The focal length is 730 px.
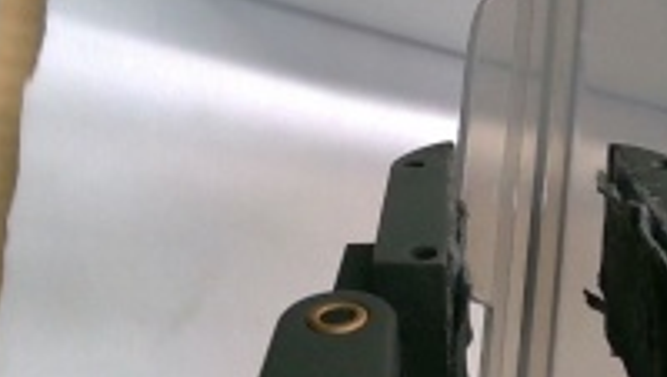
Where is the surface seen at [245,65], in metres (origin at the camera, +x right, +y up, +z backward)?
(-0.024, 0.034, -0.210)

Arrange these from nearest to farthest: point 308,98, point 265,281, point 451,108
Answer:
1. point 265,281
2. point 308,98
3. point 451,108

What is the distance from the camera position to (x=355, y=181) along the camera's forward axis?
0.671 feet

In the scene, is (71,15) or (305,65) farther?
(305,65)

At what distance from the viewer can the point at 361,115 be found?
0.724ft

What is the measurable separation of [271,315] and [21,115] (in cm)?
7.0

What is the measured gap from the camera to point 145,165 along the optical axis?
178mm

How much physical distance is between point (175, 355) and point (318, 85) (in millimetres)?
95

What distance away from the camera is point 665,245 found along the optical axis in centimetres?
7.8

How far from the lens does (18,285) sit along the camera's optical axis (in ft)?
0.492

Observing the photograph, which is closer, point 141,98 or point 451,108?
point 141,98

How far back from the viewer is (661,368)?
77 millimetres

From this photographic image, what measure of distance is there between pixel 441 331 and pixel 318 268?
0.346ft

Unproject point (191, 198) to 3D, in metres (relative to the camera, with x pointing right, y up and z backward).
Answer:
(-0.032, -0.002, -0.179)

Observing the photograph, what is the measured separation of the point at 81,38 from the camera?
7.49 inches

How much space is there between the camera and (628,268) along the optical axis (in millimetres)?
87

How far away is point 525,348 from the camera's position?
3.52 inches

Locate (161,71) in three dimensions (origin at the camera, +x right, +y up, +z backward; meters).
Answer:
(-0.043, 0.030, -0.196)

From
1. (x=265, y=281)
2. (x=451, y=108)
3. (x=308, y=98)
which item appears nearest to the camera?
(x=265, y=281)

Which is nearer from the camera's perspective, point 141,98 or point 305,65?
point 141,98

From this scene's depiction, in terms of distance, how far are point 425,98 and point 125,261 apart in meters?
0.115

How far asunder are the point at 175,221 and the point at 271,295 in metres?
0.027

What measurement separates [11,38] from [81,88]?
2.9cm
